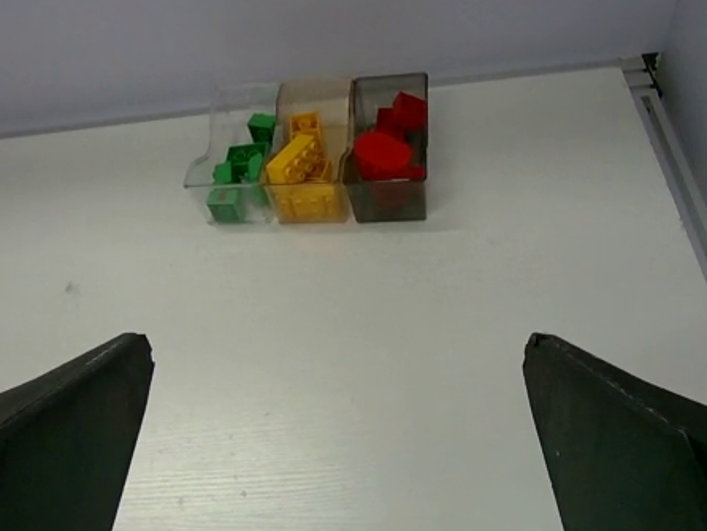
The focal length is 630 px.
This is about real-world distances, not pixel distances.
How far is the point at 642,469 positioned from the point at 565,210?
1.841 ft

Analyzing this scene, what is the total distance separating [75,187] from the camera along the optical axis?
73.9 centimetres

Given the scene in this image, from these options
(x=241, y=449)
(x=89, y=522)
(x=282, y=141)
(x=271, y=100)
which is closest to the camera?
(x=89, y=522)

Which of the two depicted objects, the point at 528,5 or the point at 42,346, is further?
the point at 528,5

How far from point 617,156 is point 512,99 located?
0.458 ft

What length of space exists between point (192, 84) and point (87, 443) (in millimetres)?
737

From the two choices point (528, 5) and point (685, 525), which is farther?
point (528, 5)

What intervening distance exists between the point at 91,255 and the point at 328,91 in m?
0.319

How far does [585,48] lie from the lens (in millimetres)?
738

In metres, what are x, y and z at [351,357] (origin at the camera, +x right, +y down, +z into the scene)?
(-0.002, 0.082, 0.558)

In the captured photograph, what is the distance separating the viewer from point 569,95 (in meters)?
0.714

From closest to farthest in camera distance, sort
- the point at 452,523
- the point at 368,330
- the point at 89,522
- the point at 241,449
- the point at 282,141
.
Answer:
the point at 89,522 < the point at 452,523 < the point at 241,449 < the point at 368,330 < the point at 282,141

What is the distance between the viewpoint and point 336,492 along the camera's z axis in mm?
490

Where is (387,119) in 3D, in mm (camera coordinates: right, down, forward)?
(37, -160, 687)

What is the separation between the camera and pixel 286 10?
0.701 meters

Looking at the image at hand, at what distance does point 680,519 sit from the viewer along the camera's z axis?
0.267 feet

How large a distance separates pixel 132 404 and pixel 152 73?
2.356 feet

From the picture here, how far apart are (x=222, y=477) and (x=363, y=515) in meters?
0.120

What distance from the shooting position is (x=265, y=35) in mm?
728

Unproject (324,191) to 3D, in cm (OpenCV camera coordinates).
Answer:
(-2.9, -7.3, 61.0)

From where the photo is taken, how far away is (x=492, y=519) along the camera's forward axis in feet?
1.520

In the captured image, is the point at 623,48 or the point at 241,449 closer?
the point at 241,449

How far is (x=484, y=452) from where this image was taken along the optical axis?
0.493 m
